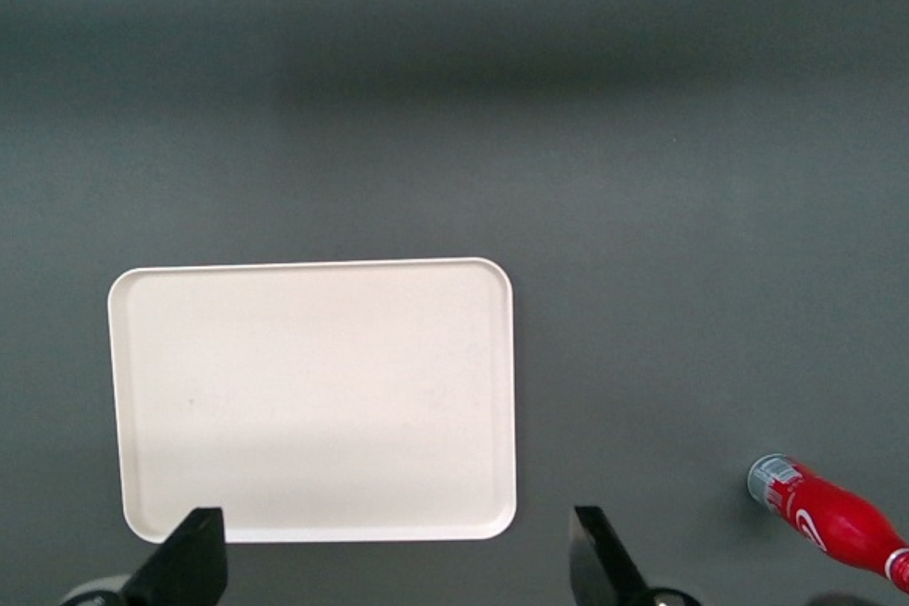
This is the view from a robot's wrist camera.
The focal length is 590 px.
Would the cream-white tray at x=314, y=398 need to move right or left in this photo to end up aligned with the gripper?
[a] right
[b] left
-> [a]
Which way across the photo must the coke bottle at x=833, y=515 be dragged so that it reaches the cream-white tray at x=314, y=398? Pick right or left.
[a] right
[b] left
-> [b]
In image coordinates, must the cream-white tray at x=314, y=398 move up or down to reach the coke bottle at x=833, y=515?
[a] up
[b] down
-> [b]
